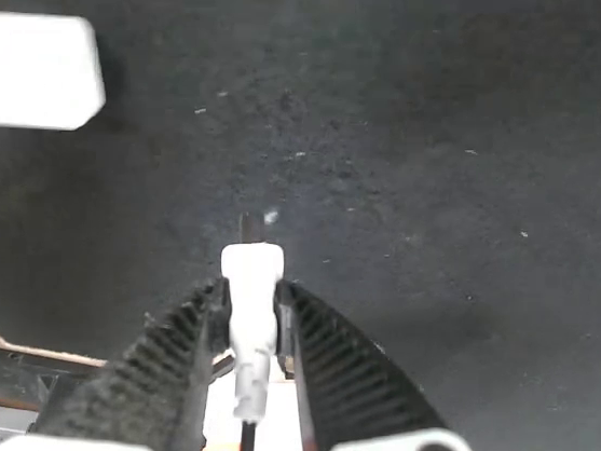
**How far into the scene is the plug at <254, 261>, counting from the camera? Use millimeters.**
About 130 mm from the camera.

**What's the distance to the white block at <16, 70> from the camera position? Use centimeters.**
14.5 cm from the camera.

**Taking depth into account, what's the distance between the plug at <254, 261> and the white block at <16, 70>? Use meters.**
Approximately 0.093 m.

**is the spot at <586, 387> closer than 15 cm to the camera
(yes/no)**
no

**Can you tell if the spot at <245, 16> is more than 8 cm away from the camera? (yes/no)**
yes

